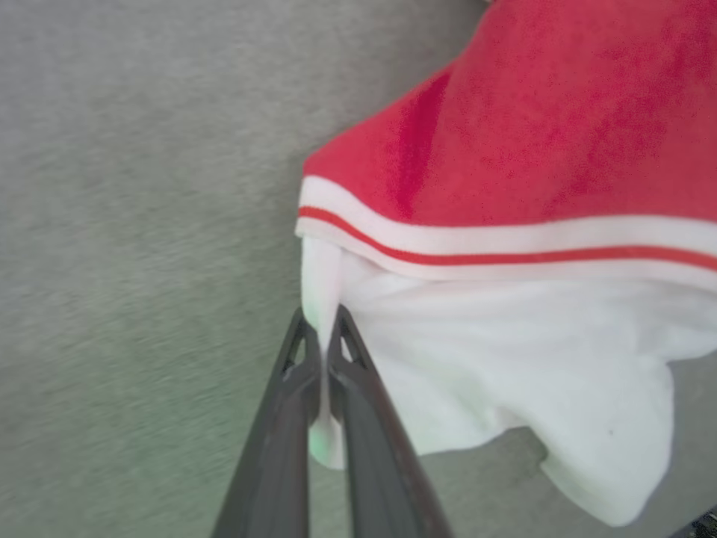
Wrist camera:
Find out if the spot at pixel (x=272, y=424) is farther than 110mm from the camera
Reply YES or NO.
NO.
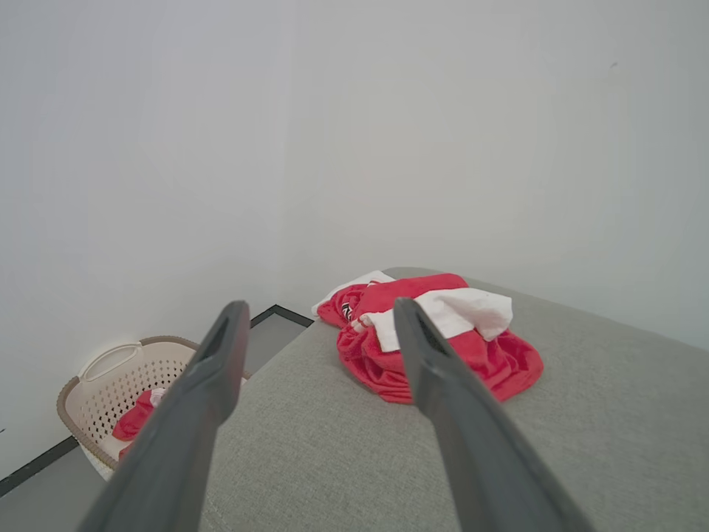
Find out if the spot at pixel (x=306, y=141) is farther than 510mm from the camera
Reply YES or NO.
YES.
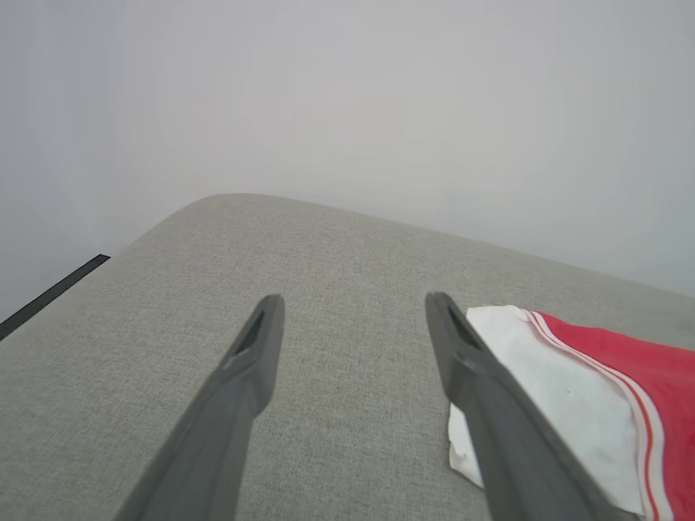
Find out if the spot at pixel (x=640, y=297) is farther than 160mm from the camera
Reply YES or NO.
YES.
